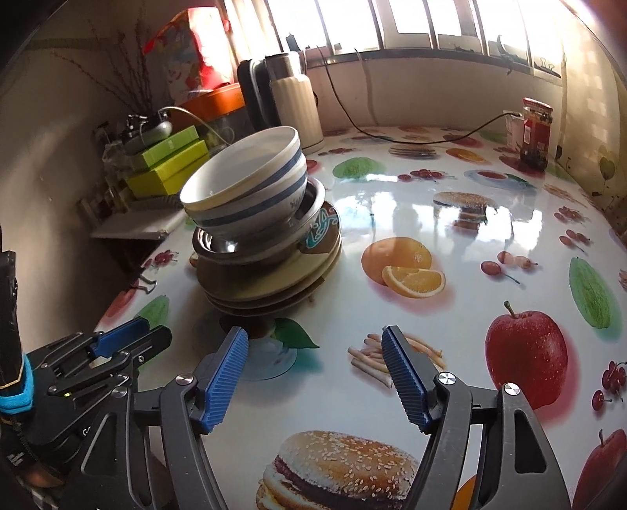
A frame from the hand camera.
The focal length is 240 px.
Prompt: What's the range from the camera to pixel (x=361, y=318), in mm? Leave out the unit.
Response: 176

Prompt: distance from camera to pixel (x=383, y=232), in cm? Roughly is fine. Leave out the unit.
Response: 24

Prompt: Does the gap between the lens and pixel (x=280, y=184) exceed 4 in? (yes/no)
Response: yes

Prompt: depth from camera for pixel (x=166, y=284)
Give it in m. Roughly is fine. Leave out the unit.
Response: 0.27

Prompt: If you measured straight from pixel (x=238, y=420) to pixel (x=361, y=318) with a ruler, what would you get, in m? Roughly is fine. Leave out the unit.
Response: 0.12

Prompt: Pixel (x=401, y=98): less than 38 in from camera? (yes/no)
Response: yes

